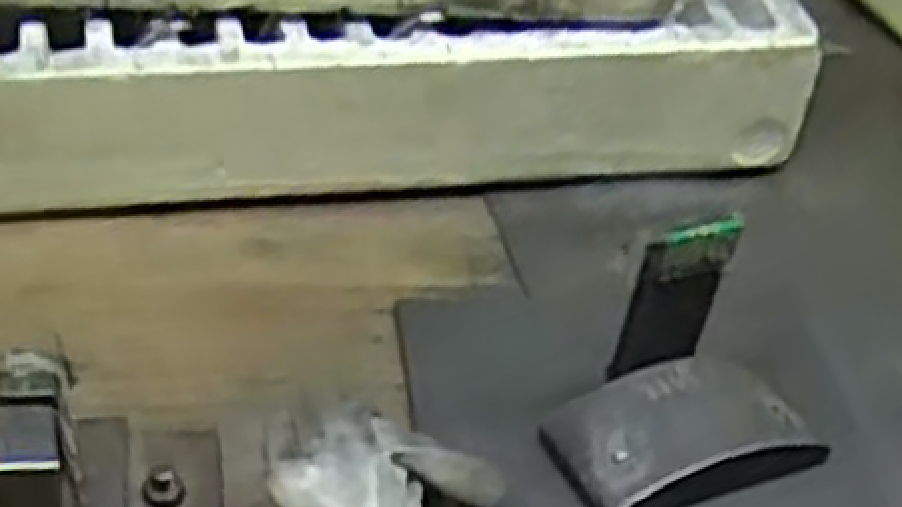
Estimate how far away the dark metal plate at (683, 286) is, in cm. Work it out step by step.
Endpoints: (739, 214), (608, 380)
Actual size ≈ 9.3 cm
Size in the image = √((739 - 608)² + (380 - 214)²) = 211 px
Focal length ≈ 1390 px
Distance from the camera = focal length × actual size / size in the image = 1390 × 9.3 / 211 = 61.3 cm
